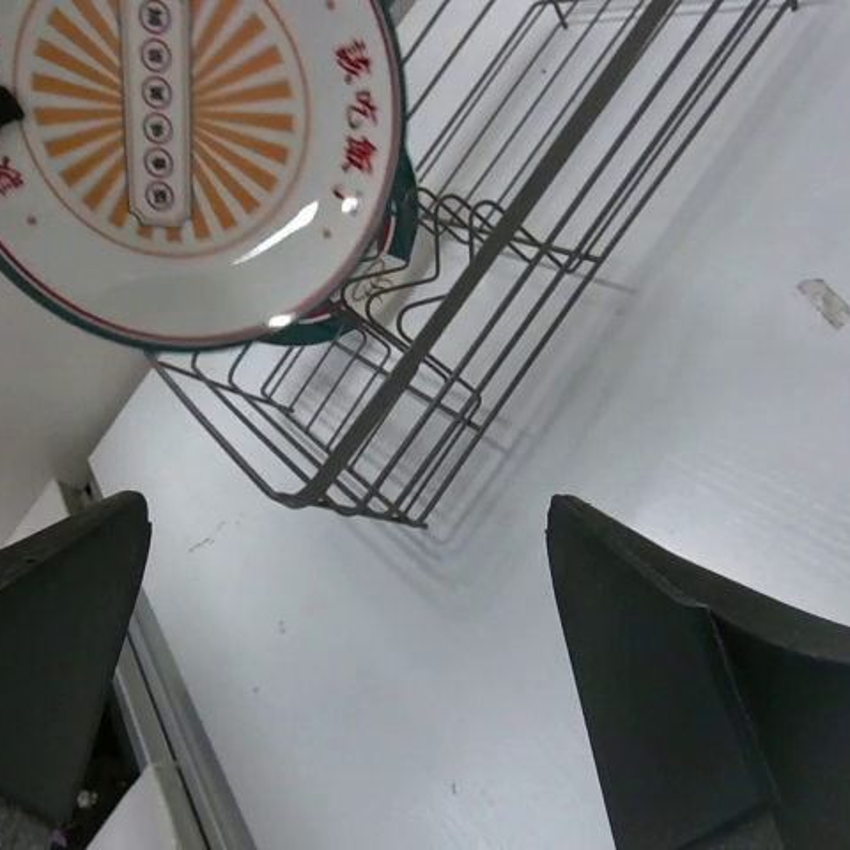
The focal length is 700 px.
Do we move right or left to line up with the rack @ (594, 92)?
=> right
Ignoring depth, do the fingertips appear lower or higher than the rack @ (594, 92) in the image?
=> lower
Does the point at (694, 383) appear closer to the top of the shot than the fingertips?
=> yes
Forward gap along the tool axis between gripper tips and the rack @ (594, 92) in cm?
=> around 21.4cm
